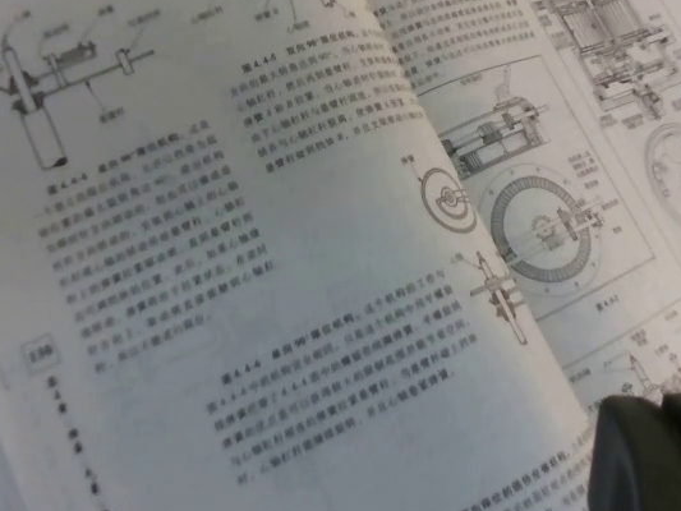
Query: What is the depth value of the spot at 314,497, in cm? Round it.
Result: 19
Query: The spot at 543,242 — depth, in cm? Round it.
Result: 26
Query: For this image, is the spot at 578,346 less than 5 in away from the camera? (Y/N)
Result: N.
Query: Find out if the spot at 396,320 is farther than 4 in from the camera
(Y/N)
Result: Y.
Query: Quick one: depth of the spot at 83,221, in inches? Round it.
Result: 8
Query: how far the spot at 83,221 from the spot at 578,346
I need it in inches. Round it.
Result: 6
